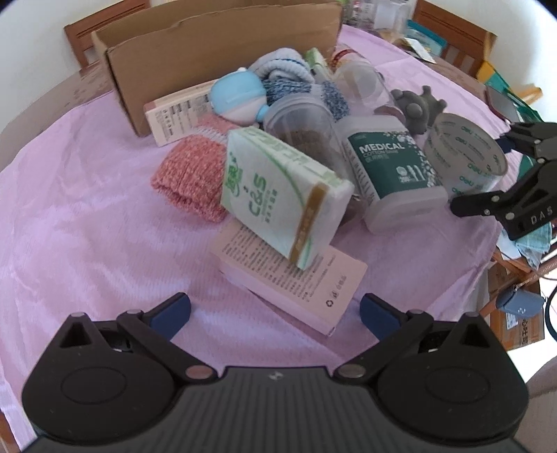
Q: Along the viewing direction, how far away is the spot at pixel [448, 229]? Measure in mm. Roughly is fine. Answer in JSON.
A: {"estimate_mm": 177}
Q: How far back from the lens is the spot at pixel [125, 382]? Measure in mm. Roughly is fine. Answer in JSON.
A: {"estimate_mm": 48}
Q: Nearer to camera: the spot at pixel [250, 362], or the spot at pixel [228, 220]? Answer in JSON.
A: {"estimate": "spot at pixel [250, 362]"}
Q: Depth estimate for the spot at pixel [131, 193], please. Measure in mm. Roughly is fine. Answer in JSON.
A: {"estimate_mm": 192}
